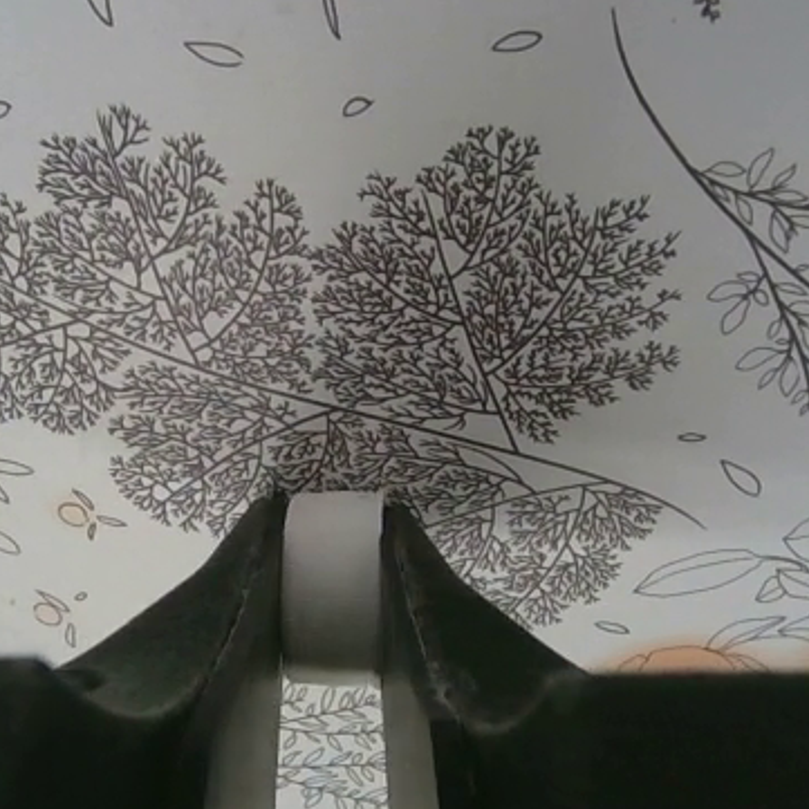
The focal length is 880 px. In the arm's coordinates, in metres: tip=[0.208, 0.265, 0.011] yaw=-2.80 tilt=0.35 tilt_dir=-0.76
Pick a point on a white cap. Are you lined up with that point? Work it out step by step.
White cap: pixel (335, 586)
Going straight down, the gripper lands at: (332, 519)
Gap right in the picture ≈ 0.004 m
Gap up in the picture ≈ 0.002 m
Picture right, in the arm's axes = (cos(yaw), sin(yaw)) = (cos(-2.80), sin(-2.80)) = (-0.942, -0.335)
Picture up, in the arm's axes = (-sin(yaw), cos(yaw)) = (0.335, -0.942)
Move = gap right · picture right + gap up · picture up = 0.004 · (-0.942, -0.335) + 0.002 · (0.335, -0.942) = (-0.003, -0.003) m
New position = tip + move = (0.208, 0.265) + (-0.003, -0.003) = (0.205, 0.262) m
Distance to move = √((-0.003)² + (-0.003)²) = 0.004 m
Lined up (within 0.02 m)? 0.004 < 0.02, so yes
